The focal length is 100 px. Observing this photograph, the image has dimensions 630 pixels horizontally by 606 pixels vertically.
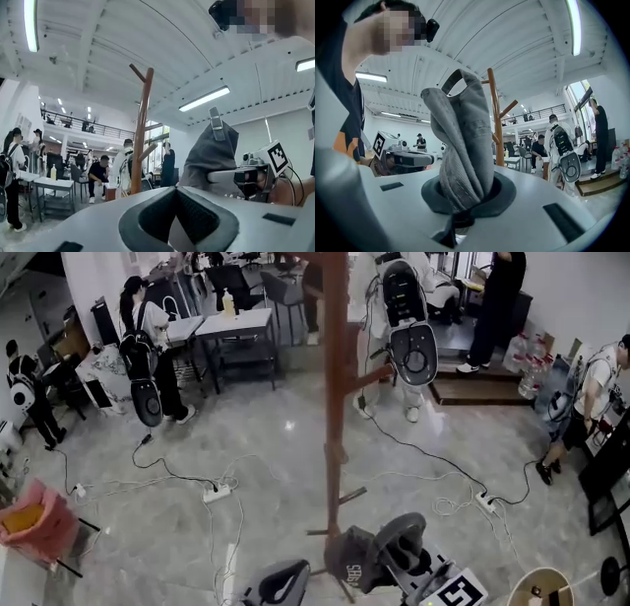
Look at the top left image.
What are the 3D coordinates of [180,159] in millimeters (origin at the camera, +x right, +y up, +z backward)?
(963, -1436, -3989)

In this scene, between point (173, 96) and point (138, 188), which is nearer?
point (138, 188)

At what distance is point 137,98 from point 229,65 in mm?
2222

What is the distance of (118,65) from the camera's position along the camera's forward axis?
1.70 metres

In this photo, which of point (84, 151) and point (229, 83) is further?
point (84, 151)

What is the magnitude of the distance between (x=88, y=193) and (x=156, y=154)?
348.0cm

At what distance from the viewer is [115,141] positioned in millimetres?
5872

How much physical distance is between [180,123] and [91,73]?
320.9 cm

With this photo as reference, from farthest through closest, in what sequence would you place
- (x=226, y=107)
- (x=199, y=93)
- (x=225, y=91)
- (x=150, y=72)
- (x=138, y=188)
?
(x=226, y=107) → (x=199, y=93) → (x=225, y=91) → (x=150, y=72) → (x=138, y=188)

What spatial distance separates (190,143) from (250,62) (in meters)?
3.28

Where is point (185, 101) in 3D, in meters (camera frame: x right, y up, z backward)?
(0.715, 0.658, -2.543)

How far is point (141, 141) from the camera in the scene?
33.9cm

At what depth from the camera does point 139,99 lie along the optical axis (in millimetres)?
2684

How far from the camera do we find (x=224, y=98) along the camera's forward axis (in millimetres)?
2185

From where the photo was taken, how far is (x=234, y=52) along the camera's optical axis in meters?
1.11

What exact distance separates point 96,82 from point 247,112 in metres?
4.17

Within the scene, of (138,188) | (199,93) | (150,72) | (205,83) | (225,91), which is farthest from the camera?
(199,93)

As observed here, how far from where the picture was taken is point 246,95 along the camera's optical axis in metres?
1.88

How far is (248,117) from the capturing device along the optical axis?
2263 millimetres

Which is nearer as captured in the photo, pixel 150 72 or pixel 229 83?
pixel 150 72

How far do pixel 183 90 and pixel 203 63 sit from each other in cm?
75.7

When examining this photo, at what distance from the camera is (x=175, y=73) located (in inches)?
70.07

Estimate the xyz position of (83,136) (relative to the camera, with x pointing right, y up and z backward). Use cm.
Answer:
(-426.8, -50.2, -521.6)
